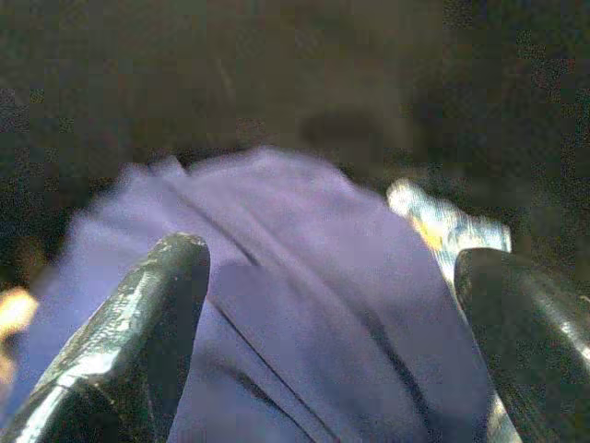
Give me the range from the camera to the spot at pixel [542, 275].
7.8 centimetres.
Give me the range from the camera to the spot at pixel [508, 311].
7.9 centimetres.
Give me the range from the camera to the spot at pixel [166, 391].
7.1 centimetres.
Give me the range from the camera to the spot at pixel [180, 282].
7.6 centimetres.
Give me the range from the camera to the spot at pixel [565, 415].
6.1 centimetres.
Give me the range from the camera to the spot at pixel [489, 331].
8.0 centimetres.
